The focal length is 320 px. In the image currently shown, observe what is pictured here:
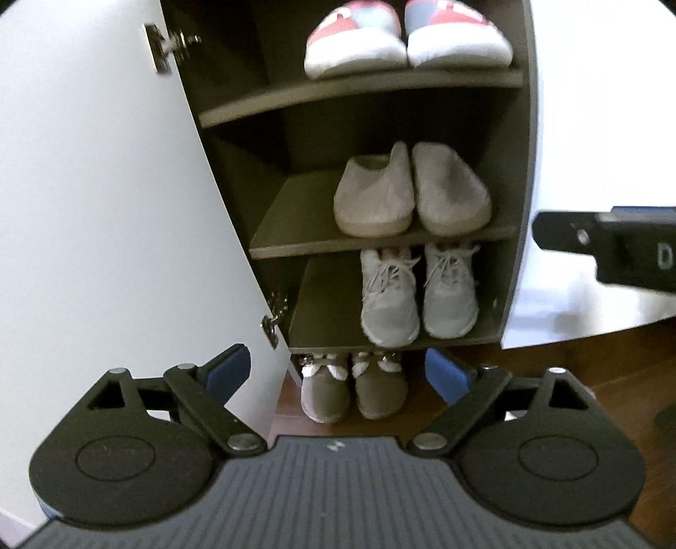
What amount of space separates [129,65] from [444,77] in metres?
0.31

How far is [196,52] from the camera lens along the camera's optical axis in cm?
29.0

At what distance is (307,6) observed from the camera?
0.41 meters

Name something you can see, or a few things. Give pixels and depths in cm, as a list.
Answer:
- dark open cabinet [524,169]: 29.5 cm

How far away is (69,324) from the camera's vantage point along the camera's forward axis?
171mm

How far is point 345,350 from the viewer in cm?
53.7

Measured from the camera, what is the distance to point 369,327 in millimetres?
509

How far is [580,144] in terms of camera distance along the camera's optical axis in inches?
9.70

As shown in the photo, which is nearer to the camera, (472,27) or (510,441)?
(510,441)

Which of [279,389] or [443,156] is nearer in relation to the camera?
[443,156]

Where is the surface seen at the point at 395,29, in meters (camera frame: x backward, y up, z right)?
(-0.246, 0.253, 0.059)

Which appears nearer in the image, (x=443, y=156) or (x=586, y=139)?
(x=586, y=139)

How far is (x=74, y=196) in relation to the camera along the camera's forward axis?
17.4 centimetres

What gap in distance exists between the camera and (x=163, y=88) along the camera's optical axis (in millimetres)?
254

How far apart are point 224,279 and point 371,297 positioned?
0.802 ft

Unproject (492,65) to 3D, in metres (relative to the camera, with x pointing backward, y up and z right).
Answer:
(-0.237, 0.212, 0.154)

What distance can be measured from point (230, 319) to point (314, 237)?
0.16 metres

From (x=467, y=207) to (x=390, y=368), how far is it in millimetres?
327
